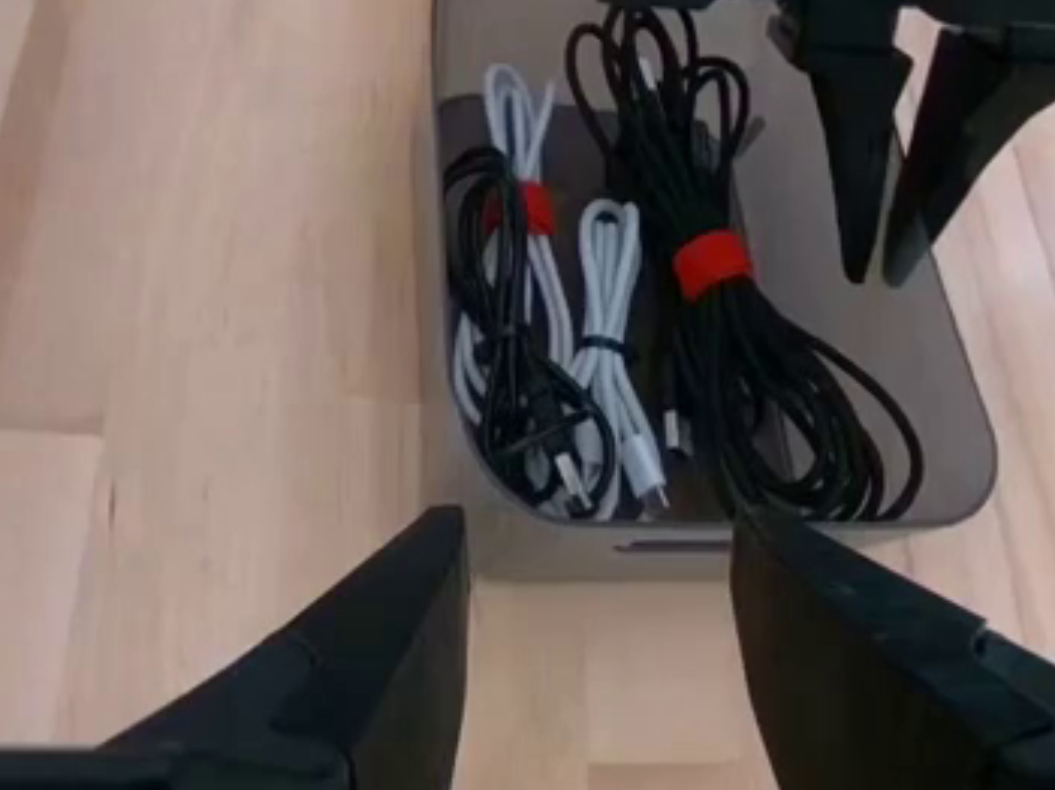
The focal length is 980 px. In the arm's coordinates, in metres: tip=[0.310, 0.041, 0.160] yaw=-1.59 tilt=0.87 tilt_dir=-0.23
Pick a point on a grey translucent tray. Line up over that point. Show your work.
Grey translucent tray: pixel (510, 10)
Spot straight below the gripper: (409, 746)
Gap right in the picture ~ 0.013 m
Gap up in the picture ~ 0.215 m
Picture right, in the arm's axes = (cos(yaw), sin(yaw)) = (cos(-1.59), sin(-1.59)) = (-0.019, -1.000)
Picture up, in the arm's axes = (-sin(yaw), cos(yaw)) = (1.000, -0.019)
Move = gap right * picture right + gap up * picture up = 0.013 * (-0.019, -1.000) + 0.215 * (1.000, -0.019) = (0.215, -0.017) m
Goal = tip + move = (0.310, 0.041) + (0.215, -0.017) = (0.525, 0.024) m
Distance to move = sqrt(0.215**2 + (-0.017)**2) = 0.216 m
Already lined up (within 0.02 m)? 0.216 >= 0.02, so no
